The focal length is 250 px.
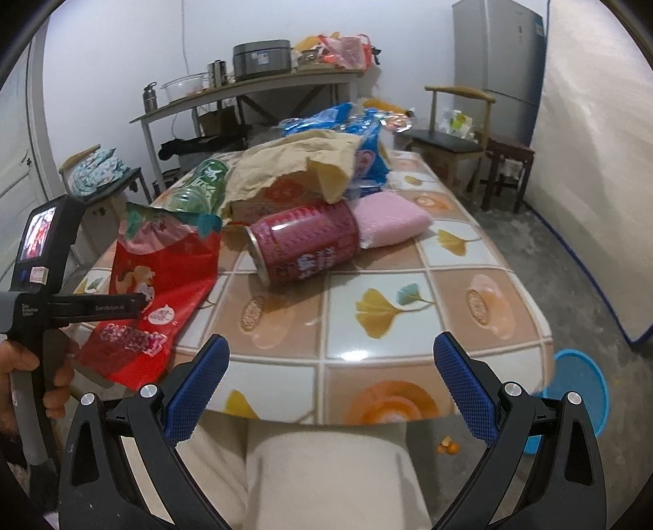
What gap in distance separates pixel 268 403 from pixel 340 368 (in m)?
0.055

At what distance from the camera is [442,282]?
213 millimetres

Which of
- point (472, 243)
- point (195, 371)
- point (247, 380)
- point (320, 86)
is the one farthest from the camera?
point (320, 86)

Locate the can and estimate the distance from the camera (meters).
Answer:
[306,244], 0.194 meters

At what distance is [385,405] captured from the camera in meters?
0.143

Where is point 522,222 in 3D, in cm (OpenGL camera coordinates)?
(118.3, 26.5, -116.5)

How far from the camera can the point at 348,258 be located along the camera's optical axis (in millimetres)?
228

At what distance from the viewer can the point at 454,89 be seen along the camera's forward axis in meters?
0.961

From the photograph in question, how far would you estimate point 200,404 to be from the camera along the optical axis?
0.072 m

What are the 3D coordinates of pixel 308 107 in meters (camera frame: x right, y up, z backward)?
(-0.140, 1.179, -1.612)

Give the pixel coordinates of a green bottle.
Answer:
[199, 187]

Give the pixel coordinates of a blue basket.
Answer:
(587, 378)

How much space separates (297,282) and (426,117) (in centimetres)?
222.2

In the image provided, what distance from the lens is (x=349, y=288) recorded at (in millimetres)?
218

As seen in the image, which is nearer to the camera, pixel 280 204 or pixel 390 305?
pixel 390 305

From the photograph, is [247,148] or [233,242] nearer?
[233,242]

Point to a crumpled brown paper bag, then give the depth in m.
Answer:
(293,166), 0.221 m

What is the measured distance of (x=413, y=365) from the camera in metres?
0.157

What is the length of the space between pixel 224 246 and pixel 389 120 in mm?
269

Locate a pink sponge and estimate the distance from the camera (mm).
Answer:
[392, 220], 248 mm

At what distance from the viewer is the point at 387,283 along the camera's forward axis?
21.9cm

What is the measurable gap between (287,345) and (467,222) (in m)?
0.272
